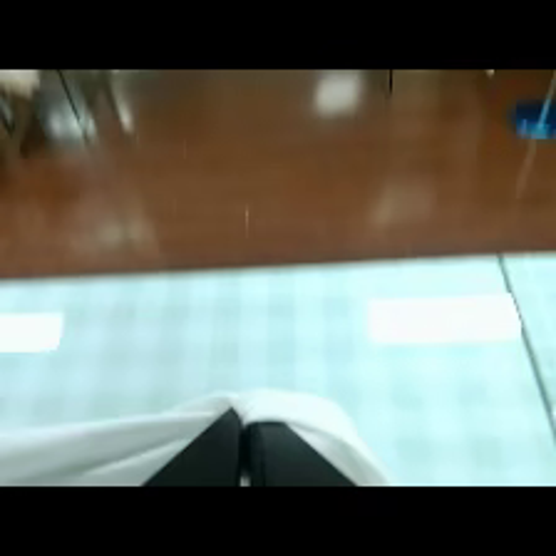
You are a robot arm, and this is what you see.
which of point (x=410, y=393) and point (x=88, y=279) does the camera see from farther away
Point (x=88, y=279), it's more distant.
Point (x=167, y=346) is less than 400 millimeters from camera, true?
no
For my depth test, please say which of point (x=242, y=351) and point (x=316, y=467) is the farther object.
Probably point (x=242, y=351).
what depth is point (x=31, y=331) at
Estimated at 845 millimeters.
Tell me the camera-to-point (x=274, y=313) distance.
Approximately 821 millimeters.
